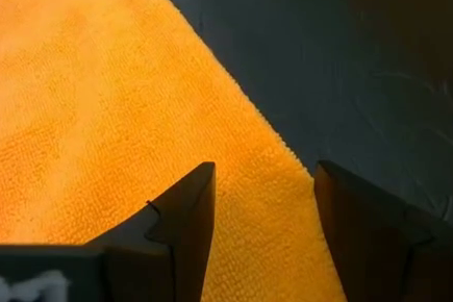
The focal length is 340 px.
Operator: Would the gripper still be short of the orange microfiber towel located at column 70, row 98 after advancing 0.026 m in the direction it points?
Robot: Yep
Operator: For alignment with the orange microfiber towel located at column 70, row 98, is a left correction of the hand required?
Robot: Yep
